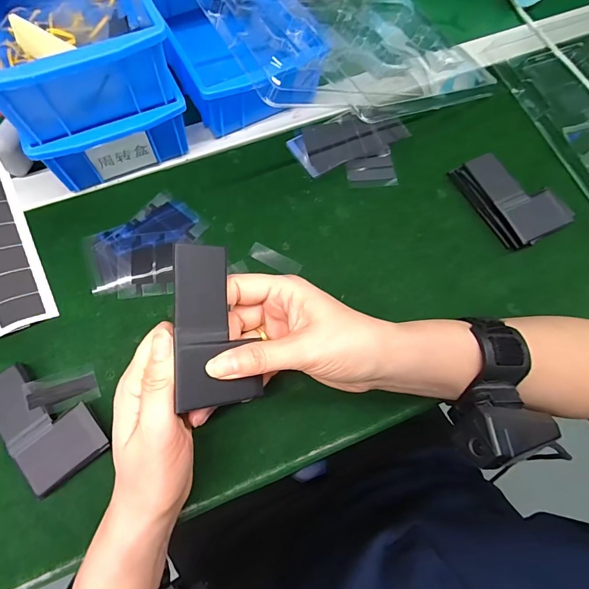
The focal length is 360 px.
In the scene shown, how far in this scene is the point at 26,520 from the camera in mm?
252

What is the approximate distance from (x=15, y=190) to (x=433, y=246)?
40.4cm

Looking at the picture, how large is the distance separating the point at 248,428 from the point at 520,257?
298 millimetres

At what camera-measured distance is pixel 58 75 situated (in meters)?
0.233

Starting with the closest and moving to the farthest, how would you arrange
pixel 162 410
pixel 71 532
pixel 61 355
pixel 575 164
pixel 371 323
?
pixel 162 410 < pixel 371 323 < pixel 71 532 < pixel 61 355 < pixel 575 164

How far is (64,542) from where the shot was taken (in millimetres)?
253

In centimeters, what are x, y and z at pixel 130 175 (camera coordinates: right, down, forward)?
(-16.4, -11.8, 34.6)

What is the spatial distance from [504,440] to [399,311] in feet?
0.451

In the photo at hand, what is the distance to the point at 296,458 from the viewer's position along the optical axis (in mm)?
283

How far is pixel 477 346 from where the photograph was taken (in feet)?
0.793

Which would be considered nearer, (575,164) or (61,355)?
(61,355)

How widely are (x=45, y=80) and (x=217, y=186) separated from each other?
0.157m

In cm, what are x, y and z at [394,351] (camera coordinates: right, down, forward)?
(5.9, 3.5, 22.2)

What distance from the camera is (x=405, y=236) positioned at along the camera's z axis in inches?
13.80

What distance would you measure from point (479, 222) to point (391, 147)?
0.385ft

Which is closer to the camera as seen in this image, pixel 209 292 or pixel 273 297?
pixel 209 292

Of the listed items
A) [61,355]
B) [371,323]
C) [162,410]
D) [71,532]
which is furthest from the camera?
[61,355]

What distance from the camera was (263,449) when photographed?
28.3 cm

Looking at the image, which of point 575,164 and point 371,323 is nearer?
point 371,323

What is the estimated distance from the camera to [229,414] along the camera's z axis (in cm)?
28.6

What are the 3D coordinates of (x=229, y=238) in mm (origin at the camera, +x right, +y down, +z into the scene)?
(-63, -53, 336)

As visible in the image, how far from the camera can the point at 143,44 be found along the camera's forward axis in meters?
0.244

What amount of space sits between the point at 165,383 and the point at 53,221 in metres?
0.241
